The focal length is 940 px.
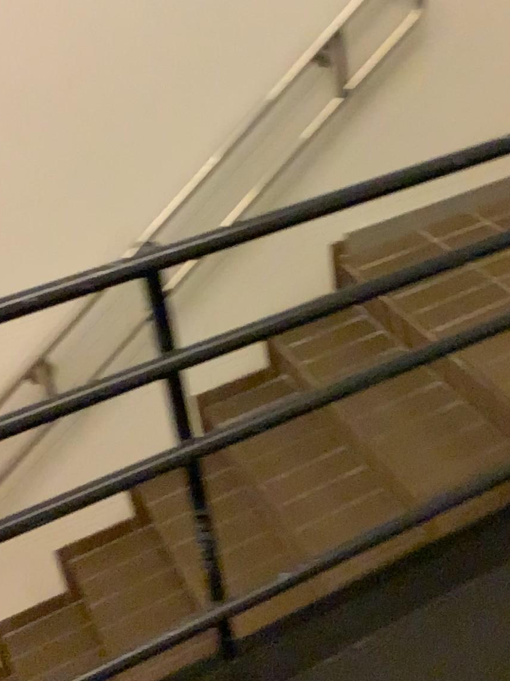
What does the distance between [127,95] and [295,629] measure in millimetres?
1428

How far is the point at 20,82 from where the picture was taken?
7.72 feet

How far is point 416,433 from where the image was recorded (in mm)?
2592

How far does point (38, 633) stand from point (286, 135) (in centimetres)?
178

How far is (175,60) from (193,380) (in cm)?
103

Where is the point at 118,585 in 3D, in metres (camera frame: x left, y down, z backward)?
(0.43, 0.76, -3.05)

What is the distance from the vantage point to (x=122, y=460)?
2.98 meters

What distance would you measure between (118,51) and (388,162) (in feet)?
3.19

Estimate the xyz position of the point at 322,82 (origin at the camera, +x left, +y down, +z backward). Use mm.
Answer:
(-200, -766, -2739)

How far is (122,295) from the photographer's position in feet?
9.08

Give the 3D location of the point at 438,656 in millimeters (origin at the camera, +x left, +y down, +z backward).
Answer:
(-339, 580, -1783)

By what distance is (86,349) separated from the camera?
2783 mm

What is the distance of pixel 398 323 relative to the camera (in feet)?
9.13

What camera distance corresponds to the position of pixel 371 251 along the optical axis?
9.80 ft

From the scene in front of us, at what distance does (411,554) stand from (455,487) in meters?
0.16

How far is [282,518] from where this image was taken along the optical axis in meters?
2.73

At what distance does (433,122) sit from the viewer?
295 cm
